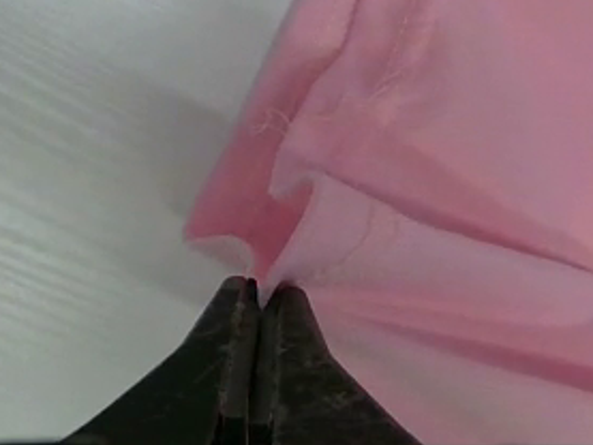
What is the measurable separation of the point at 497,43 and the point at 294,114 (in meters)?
0.05

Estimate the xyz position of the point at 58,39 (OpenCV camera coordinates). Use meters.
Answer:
(-0.055, -0.042, 0.193)

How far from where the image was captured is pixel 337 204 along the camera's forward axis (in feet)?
0.65

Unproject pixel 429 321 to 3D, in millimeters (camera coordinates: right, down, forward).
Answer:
(33, 25, 211)

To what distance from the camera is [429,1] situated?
0.20 metres

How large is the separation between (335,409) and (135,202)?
0.12 meters

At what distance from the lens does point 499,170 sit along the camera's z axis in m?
0.20

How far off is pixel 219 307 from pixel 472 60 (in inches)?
4.02

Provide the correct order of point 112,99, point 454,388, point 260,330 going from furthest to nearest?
point 454,388, point 112,99, point 260,330

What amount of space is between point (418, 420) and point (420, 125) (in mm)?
78

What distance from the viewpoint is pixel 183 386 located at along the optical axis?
3.81 inches

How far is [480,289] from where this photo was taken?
0.21m

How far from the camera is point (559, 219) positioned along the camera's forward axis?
8.21 inches

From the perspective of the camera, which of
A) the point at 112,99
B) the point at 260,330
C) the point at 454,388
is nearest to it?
the point at 260,330

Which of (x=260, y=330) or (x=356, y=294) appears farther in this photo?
(x=356, y=294)

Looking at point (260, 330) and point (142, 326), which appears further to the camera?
point (142, 326)

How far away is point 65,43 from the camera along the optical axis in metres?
0.19

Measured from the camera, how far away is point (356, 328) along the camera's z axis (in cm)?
21.1

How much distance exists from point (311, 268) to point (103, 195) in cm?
5.3

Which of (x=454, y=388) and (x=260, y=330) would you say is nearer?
(x=260, y=330)

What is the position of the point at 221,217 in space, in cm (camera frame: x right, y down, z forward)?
(-1.8, -0.1, 20.6)

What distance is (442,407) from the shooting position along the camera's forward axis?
220mm

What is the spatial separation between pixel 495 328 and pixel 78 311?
0.10 metres
